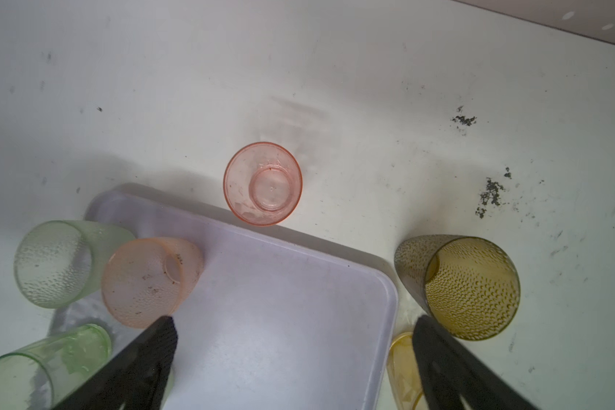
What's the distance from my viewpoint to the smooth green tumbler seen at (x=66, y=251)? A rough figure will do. ~9 in
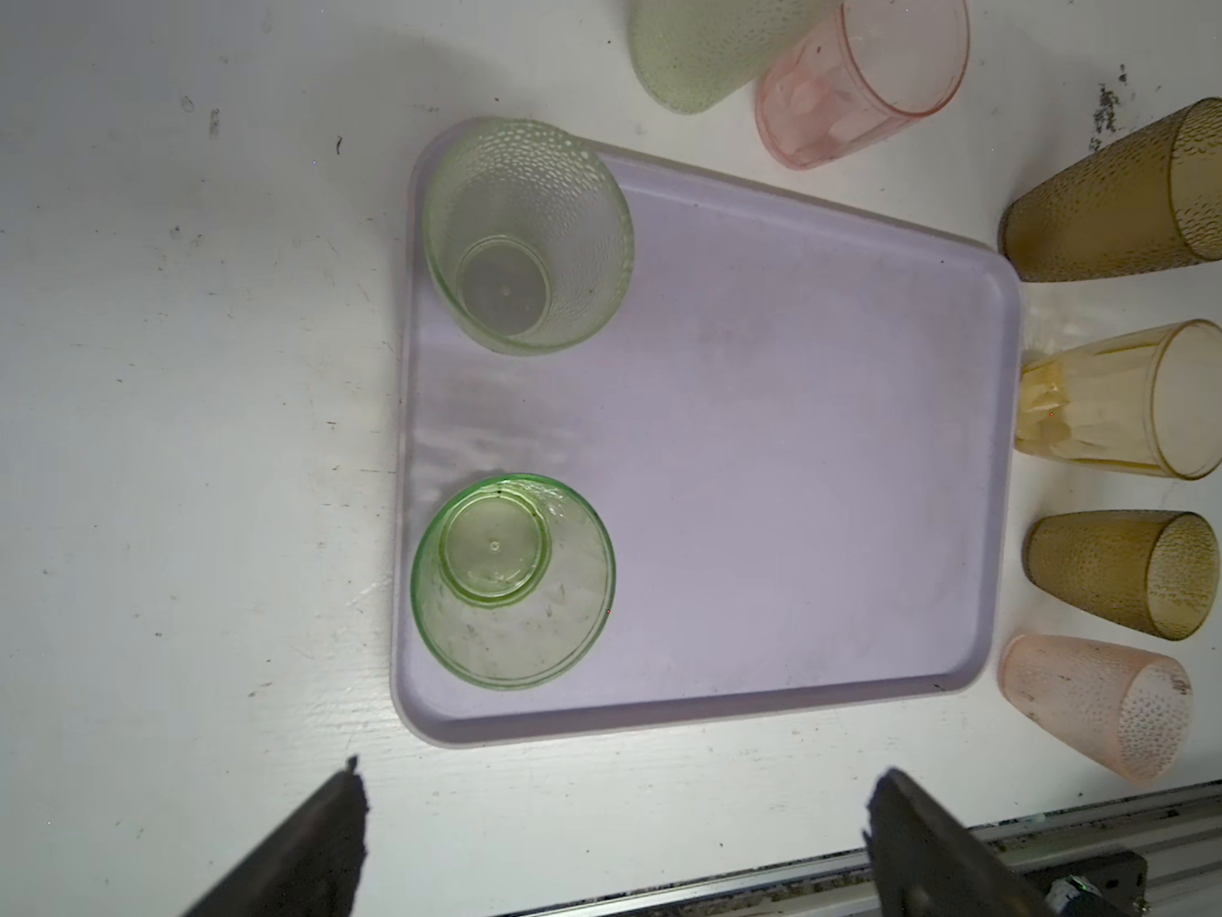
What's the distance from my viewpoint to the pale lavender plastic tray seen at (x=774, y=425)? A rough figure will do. ~13 in
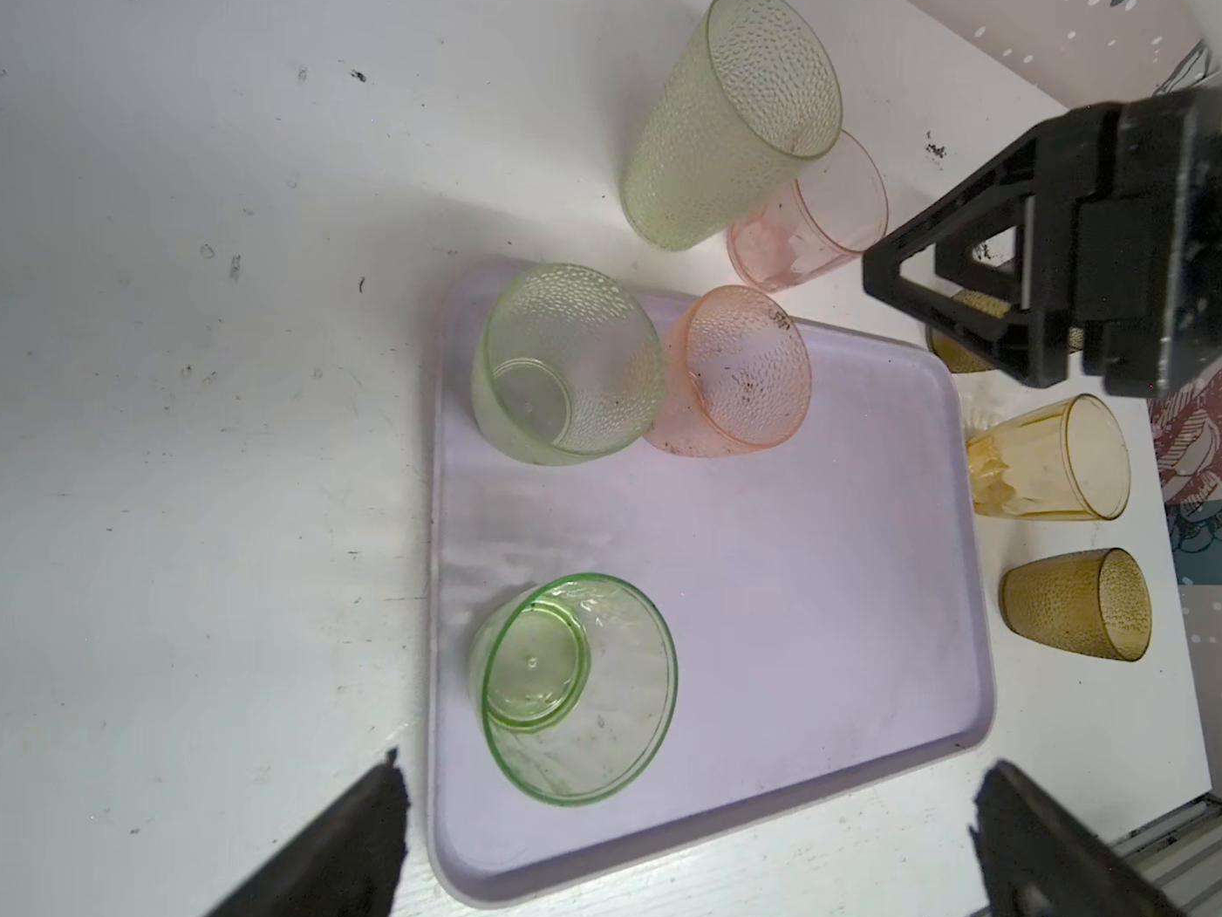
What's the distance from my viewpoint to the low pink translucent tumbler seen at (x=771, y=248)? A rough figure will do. ~14 in
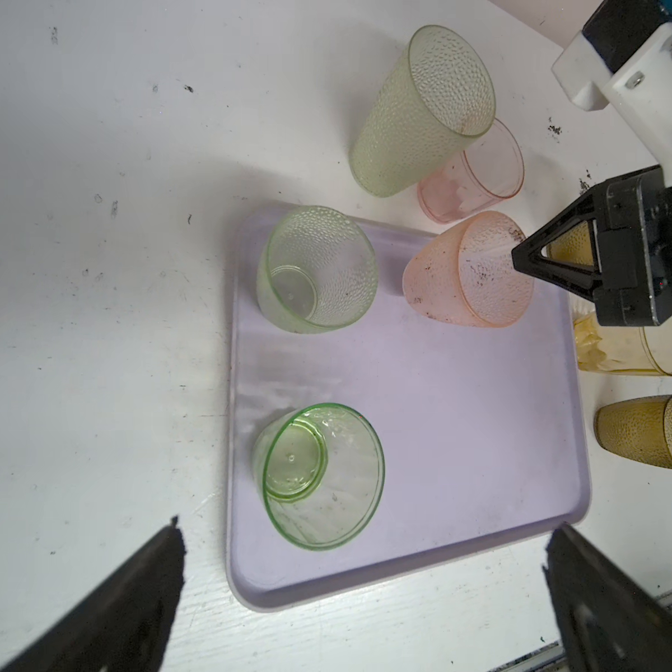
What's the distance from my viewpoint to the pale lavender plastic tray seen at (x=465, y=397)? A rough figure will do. ~14 in
